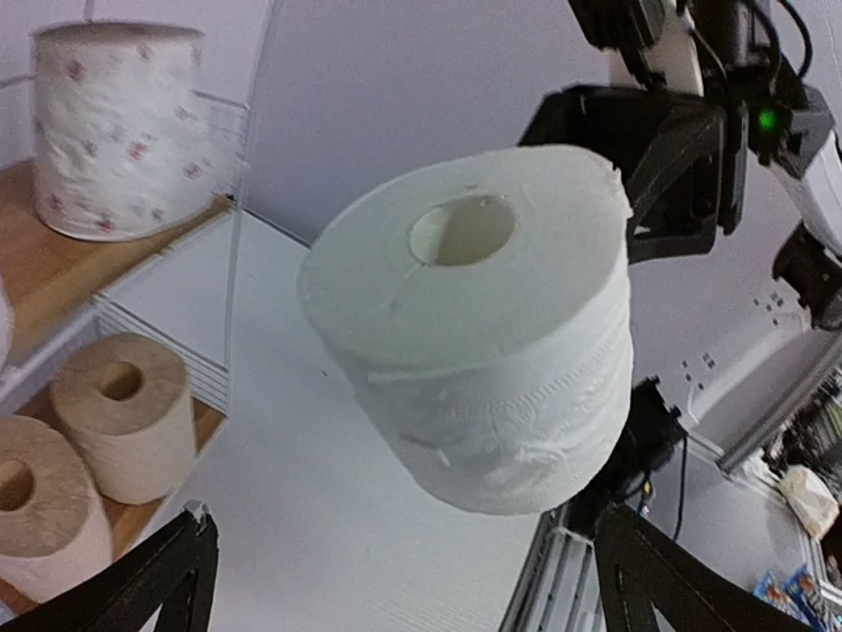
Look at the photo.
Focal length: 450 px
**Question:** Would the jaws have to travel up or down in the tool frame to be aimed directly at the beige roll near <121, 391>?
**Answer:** down

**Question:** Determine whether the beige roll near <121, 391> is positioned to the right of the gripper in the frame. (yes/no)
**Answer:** no

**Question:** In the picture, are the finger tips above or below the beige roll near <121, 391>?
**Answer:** below

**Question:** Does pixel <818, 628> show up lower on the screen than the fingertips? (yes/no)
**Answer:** yes

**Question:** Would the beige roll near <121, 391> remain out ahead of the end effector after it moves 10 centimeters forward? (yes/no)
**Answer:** yes

